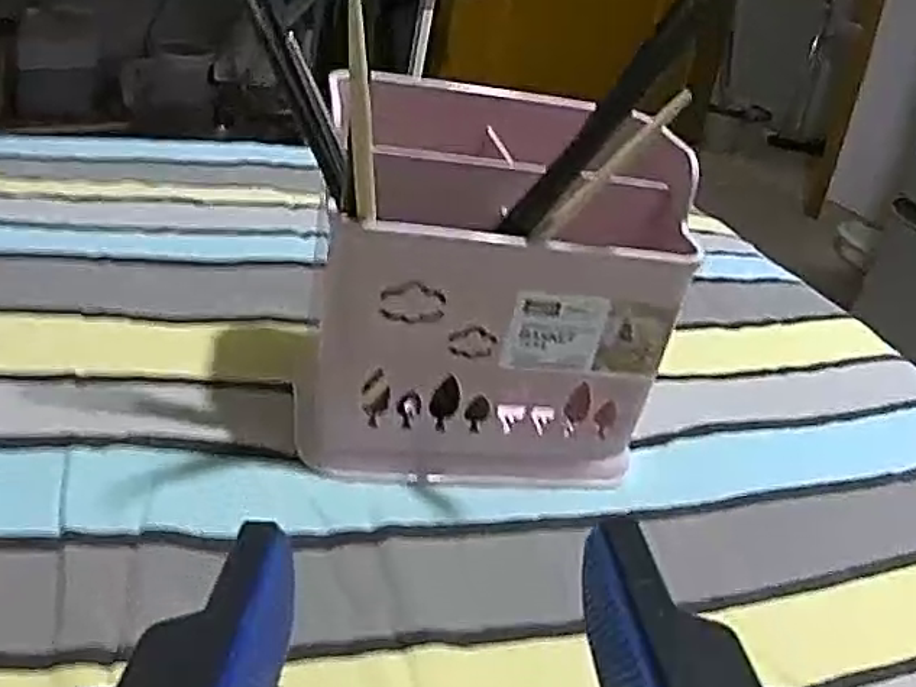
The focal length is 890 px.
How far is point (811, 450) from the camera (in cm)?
41.3
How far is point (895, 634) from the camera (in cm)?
31.1
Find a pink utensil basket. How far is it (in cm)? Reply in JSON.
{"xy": [473, 355], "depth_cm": 33.6}
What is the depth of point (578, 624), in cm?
30.0
